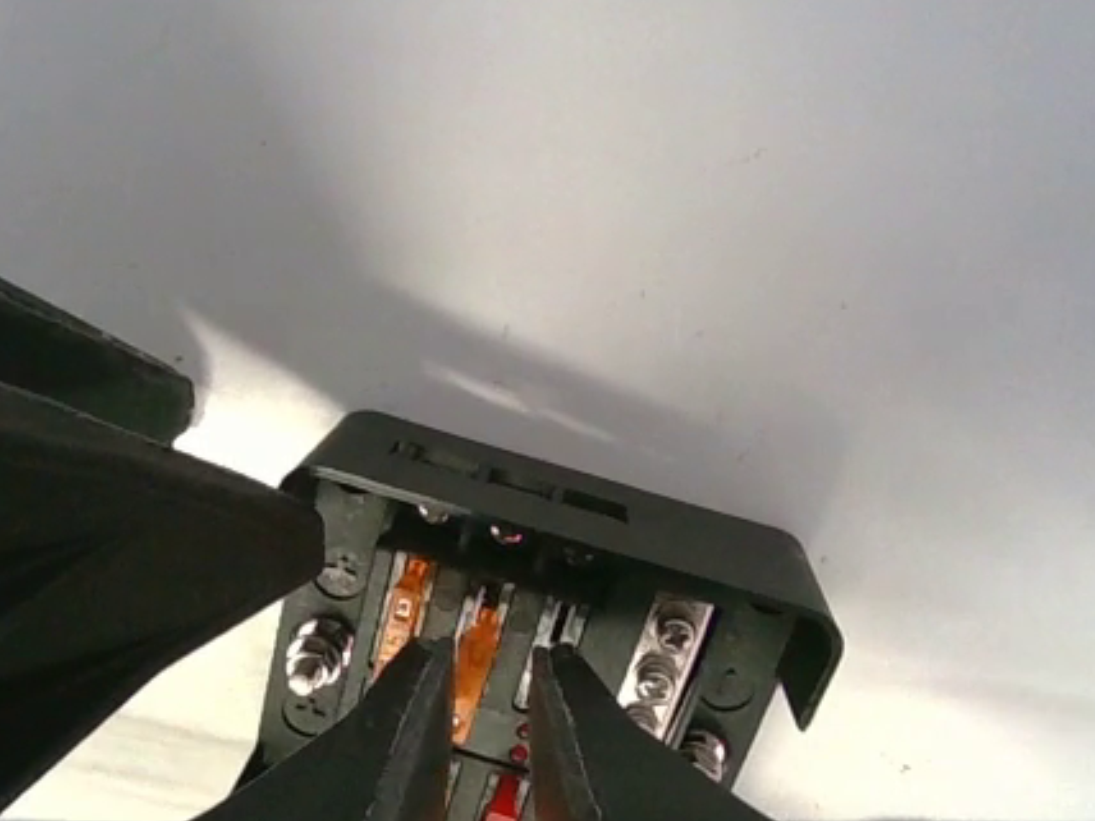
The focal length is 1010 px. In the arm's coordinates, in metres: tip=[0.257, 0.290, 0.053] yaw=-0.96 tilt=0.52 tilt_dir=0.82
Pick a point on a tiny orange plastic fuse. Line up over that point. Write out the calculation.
Tiny orange plastic fuse: at (408, 592)
Going straight down, the gripper lands at: (483, 628)
Gap right in the picture ≈ -0.011 m
Gap up in the picture ≈ 0.007 m
Picture right, in the arm's axes = (cos(yaw), sin(yaw)) = (cos(-0.96), sin(-0.96)) = (0.574, -0.819)
Picture up, in the arm's axes = (-sin(yaw), cos(yaw)) = (0.819, 0.574)
Move = gap right · picture right + gap up · picture up = -0.011 · (0.574, -0.819) + 0.007 · (0.819, 0.574) = (-0.001, 0.013) m
Goal = tip + move = (0.257, 0.290) + (-0.001, 0.013) = (0.256, 0.303) m
Length of the move = √((-0.001)² + 0.013²) = 0.013 m
Already lined up (within 0.02 m)? 0.013 < 0.02, so yes
